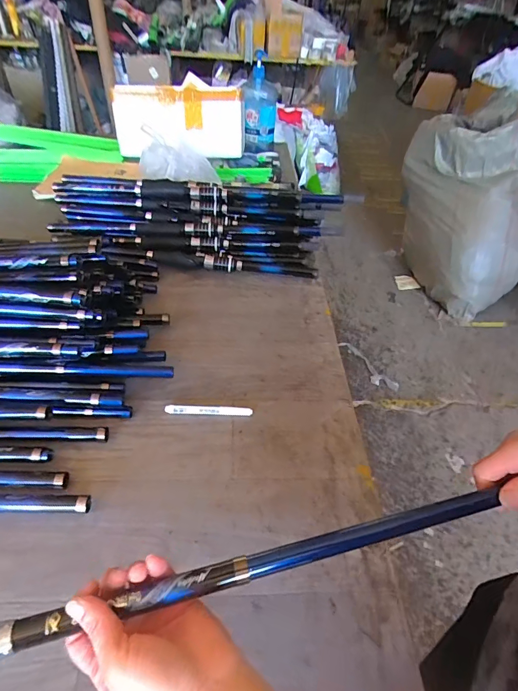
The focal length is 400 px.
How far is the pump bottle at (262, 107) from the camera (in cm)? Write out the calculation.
Opposite edges: (260, 49), (260, 151)
True span parallel to the image plane: about 30.9 cm
Span in the image = 151 - 49 = 102 px
Distance from the camera = focal length * true span / span in the image = 400 * 30.9 / 102 = 121.2 cm
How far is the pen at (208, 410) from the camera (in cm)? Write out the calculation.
Opposite edges: (164, 409), (253, 412)
True span parallel to the image plane: about 12.6 cm
Span in the image = sqrt((253 - 164)^2 + (412 - 409)^2) = 89 px
Distance from the camera = focal length * true span / span in the image = 400 * 12.6 / 89 = 56.6 cm
